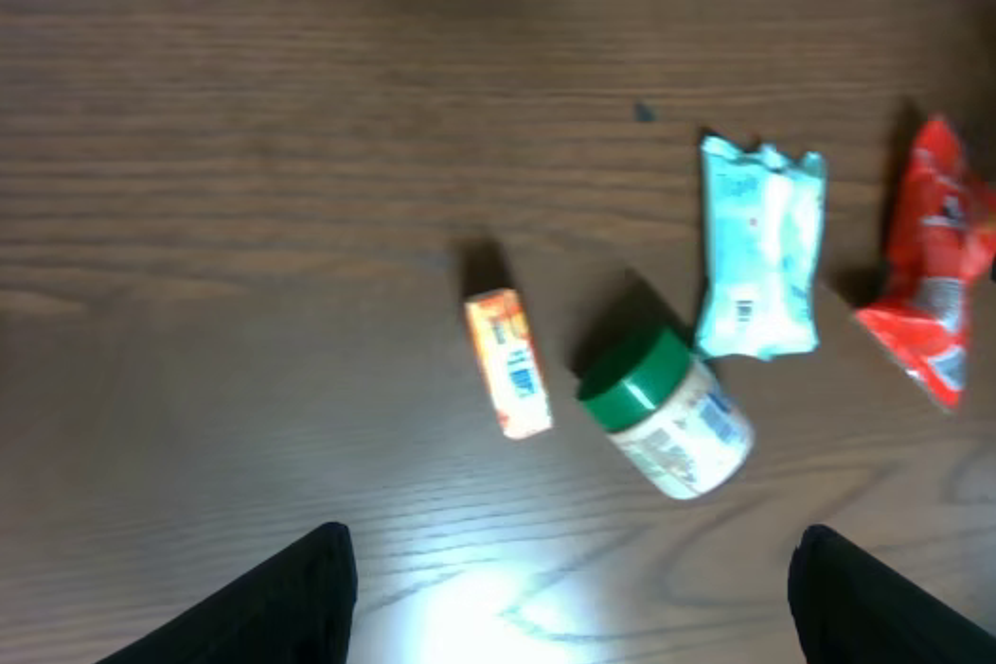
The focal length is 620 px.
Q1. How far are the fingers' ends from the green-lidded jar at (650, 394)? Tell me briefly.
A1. Looks like 8.9 inches.

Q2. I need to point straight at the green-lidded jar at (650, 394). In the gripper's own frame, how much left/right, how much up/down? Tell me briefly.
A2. Move 1.7 inches to the right and 3.6 inches down.

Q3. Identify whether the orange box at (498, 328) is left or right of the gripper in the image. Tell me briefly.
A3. It's left for the orange box at (498, 328).

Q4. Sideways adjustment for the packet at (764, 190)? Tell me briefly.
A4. About 4.6 inches to the right, I think.

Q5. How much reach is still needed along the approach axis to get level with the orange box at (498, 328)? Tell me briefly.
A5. About 8.2 inches.

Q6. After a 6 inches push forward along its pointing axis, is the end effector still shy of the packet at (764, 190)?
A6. Yes.

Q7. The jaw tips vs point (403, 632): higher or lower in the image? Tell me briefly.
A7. In the image, the jaw tips appear higher than point (403, 632).

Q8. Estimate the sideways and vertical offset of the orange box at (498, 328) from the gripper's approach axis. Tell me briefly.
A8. It's 1.4 inches to the left and 2.3 inches down.

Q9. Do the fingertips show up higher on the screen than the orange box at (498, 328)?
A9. No.

